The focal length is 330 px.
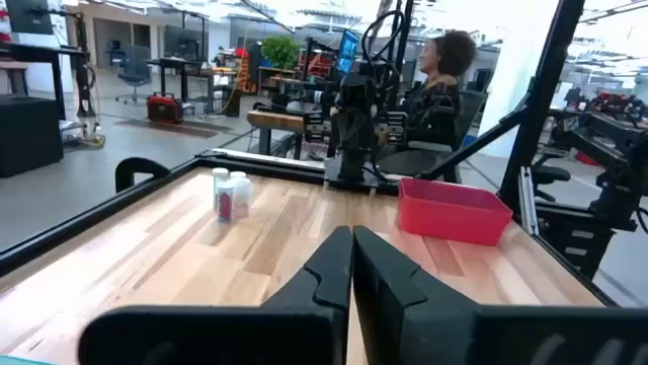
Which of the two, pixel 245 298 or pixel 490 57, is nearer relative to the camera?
pixel 245 298

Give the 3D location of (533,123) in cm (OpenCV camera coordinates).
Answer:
(44.3, -13.2, 69.7)

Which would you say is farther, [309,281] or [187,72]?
[187,72]

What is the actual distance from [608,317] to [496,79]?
5323mm

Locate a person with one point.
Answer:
(435, 91)

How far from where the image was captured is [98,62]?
4795 mm

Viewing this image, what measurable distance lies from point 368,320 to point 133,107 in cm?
593.8

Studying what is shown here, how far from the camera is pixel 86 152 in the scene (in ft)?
11.142

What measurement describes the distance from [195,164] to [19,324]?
20.21 inches

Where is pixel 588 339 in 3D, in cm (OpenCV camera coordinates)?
(2.9, 1.7, 3.6)

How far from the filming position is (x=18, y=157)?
104.83 inches

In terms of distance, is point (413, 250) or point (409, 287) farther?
point (413, 250)

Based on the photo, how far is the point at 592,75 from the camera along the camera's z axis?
3.903 m

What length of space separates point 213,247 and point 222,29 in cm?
480.2

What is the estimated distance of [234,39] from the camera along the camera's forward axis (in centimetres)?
454.5

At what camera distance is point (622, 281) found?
209.3 centimetres

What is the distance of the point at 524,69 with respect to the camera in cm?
436.0

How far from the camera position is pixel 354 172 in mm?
776
